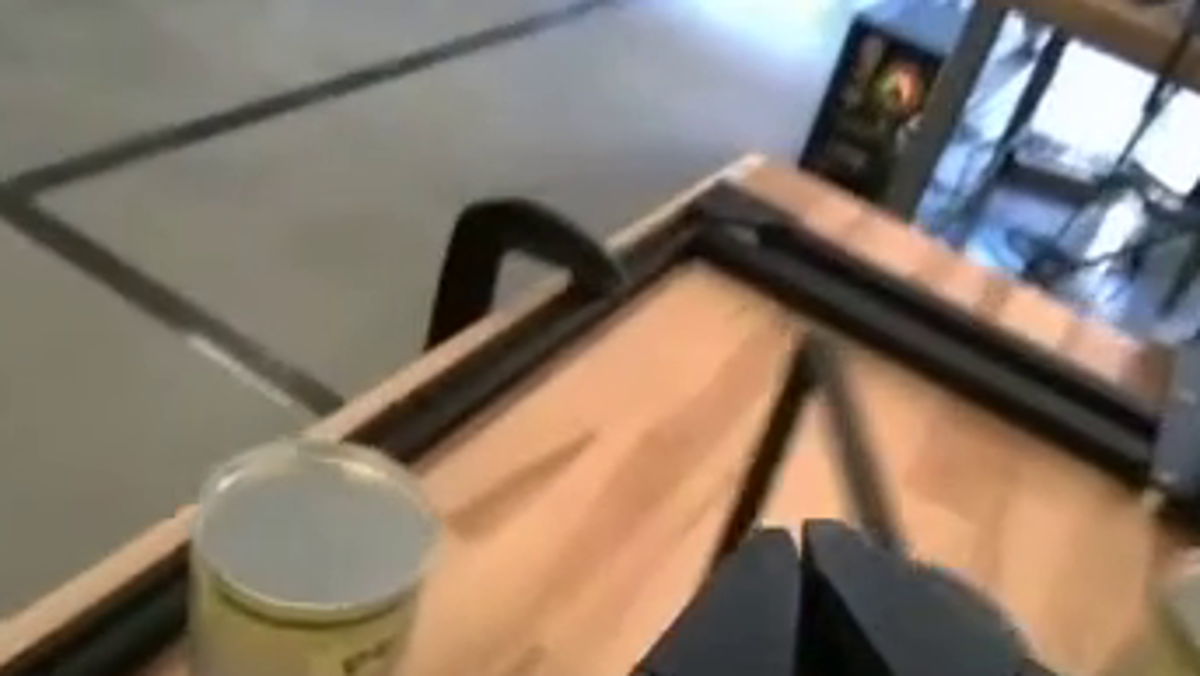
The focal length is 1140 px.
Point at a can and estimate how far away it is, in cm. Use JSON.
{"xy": [316, 527], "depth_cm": 32.8}
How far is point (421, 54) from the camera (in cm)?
296.8
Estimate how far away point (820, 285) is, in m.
0.710
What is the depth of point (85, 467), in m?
1.553
